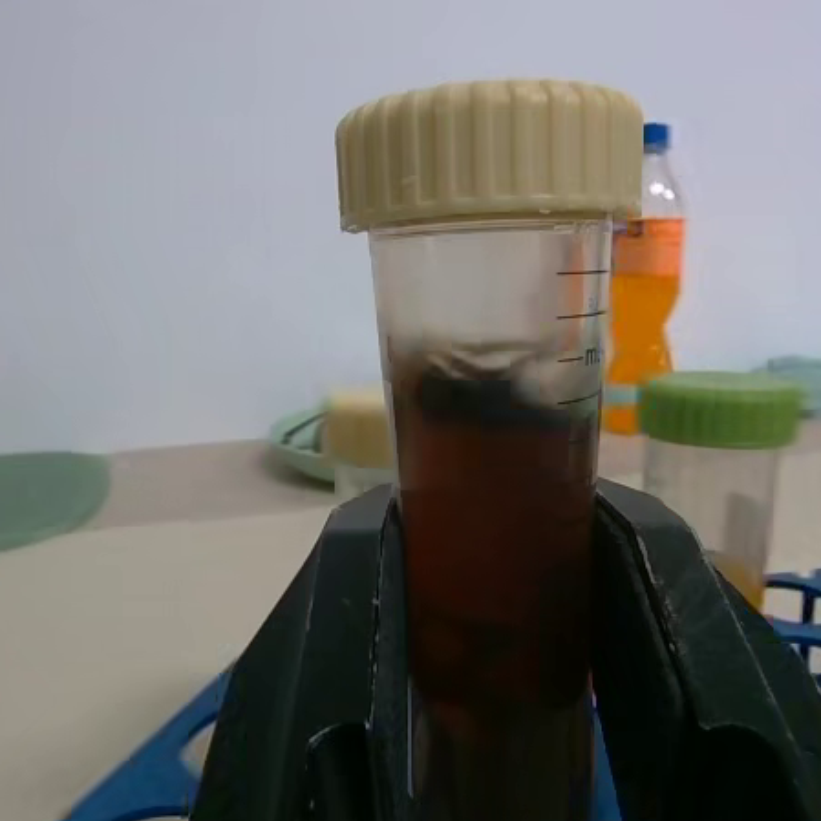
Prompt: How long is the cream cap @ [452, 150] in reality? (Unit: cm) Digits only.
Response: 3

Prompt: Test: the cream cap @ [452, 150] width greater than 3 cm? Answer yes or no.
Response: no

